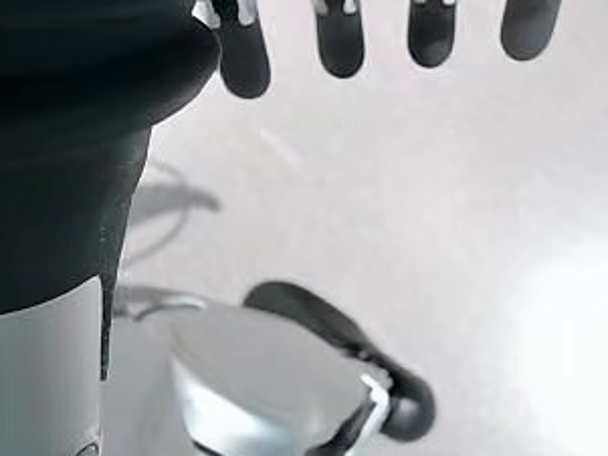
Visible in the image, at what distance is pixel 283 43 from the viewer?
64.6cm

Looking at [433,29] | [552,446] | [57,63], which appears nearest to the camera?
[57,63]

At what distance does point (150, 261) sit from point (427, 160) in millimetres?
294

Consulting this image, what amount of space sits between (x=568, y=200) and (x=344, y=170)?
22.3cm

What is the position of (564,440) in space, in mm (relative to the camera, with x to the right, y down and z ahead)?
(237, 193, 551)

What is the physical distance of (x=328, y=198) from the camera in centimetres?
61.8

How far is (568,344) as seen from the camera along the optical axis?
558mm

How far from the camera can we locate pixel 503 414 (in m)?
0.563

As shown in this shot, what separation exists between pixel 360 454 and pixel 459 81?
1.220 ft

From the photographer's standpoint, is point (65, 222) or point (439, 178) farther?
point (439, 178)

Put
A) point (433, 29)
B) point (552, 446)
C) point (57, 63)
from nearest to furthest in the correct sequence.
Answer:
1. point (57, 63)
2. point (433, 29)
3. point (552, 446)

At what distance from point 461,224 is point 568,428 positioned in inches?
8.10

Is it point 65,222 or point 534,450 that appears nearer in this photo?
point 65,222

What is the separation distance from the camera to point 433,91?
61.0cm

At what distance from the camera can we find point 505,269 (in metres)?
0.577

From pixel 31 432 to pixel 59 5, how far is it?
44mm

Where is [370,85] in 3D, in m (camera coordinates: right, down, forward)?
(0.071, -0.146, 0.624)

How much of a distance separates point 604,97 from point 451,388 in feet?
1.056

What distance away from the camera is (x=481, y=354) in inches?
22.55

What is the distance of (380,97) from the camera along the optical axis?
620 mm

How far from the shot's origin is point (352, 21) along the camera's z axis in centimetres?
13.5

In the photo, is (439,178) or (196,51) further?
(439,178)

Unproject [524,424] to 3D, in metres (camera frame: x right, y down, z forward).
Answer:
(0.202, 0.180, 0.559)
